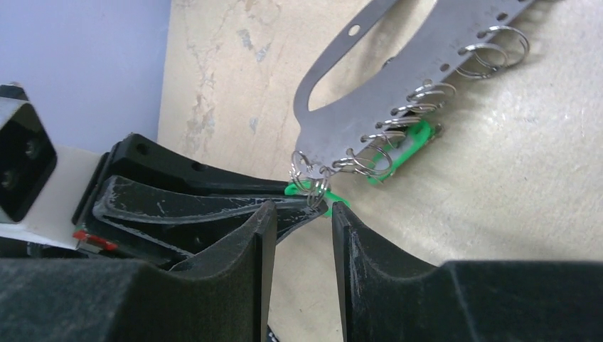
<question>how much further forward from the fingertips to the green tag at [291, 190]
Use centimetres. Just the number.</question>
<answer>2.7</answer>
<question>Relative to my fingertips, how far to the side is the green tag at [291, 190] in centimetres? Just the number. Positive means right.</question>
<answer>-0.8</answer>
